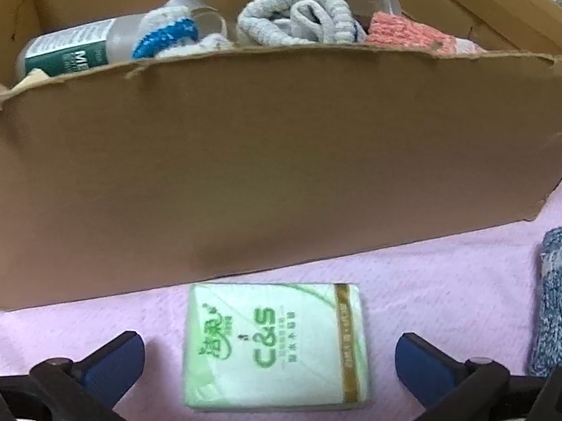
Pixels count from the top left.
Would a line sliding down from the top of the photo reach the green-and-white tissue pack before the bottle @ 72,52?
[A] no
[B] yes
A
Cutting away the image from the top down, is the pink knit gone before the green-and-white tissue pack?
[A] yes
[B] no
A
Which object has less sideways clearance from the picture's left border, the pink knit or the green-and-white tissue pack?
[A] the green-and-white tissue pack
[B] the pink knit
A
If this photo were mirrored left-to-right, would the pink knit appear on the left or right of the bottle @ 72,52?
[A] left
[B] right
A
If a scanner moves across this frame left to right, which of the bottle @ 72,52 or the green-and-white tissue pack gets scanned earlier?
[A] the bottle
[B] the green-and-white tissue pack
A
